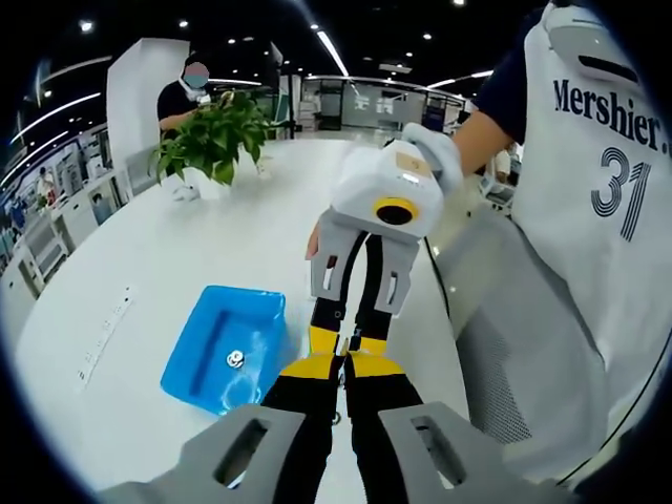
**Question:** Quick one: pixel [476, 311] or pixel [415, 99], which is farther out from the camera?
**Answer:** Looks like pixel [415, 99].

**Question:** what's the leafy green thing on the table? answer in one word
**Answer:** plant

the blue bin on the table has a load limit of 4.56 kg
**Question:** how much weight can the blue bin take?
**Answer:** 4.56 kg

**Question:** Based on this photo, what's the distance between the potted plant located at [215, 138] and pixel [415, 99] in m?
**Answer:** Roughly 6.375 metres in a straight line.

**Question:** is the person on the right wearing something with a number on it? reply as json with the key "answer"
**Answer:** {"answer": "yes"}

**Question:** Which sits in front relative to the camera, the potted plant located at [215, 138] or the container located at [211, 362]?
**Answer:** Going with the container.

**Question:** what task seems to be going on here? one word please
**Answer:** grasping

